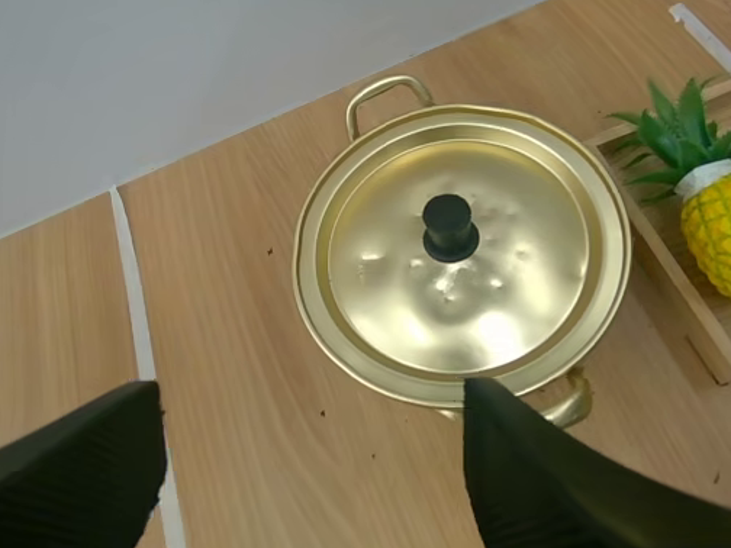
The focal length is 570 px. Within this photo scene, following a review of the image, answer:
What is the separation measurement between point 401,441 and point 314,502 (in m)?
0.06

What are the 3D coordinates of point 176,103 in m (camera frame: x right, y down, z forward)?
(-0.137, -0.124, 0.407)

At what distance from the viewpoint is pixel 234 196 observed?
1.399 feet

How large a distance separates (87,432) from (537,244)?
23.1 cm

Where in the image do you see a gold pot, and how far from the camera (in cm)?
[459,255], 27.7 cm

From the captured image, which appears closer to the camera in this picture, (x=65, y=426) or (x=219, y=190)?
(x=65, y=426)

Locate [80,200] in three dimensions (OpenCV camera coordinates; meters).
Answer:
(-0.232, -0.060, 0.458)

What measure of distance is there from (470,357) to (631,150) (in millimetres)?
193

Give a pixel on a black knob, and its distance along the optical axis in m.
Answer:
(450, 226), 0.261 m

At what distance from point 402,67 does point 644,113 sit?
0.20 m

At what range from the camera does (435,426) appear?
32.6 centimetres

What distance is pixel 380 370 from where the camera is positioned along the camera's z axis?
0.27 meters

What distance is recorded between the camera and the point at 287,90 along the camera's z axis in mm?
432

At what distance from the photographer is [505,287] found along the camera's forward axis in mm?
272

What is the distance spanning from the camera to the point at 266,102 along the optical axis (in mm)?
434

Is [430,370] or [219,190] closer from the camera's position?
[430,370]

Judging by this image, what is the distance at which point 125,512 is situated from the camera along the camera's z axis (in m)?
0.10

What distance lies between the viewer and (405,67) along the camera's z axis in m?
0.44

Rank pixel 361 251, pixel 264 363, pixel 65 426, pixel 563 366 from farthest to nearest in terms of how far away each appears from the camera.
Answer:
pixel 264 363, pixel 361 251, pixel 563 366, pixel 65 426
